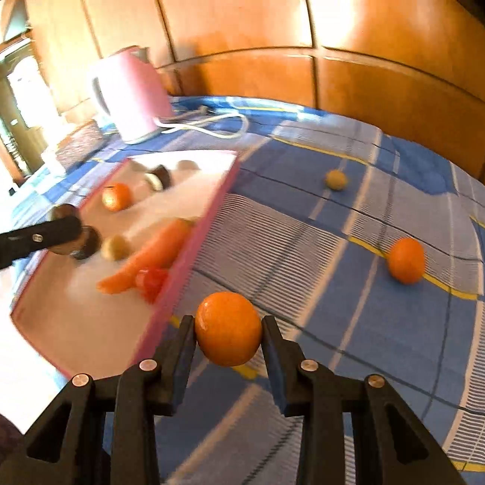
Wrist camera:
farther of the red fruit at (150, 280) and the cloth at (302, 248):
The cloth
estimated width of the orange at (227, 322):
0.033 m
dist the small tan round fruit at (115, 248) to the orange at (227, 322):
0.162 m
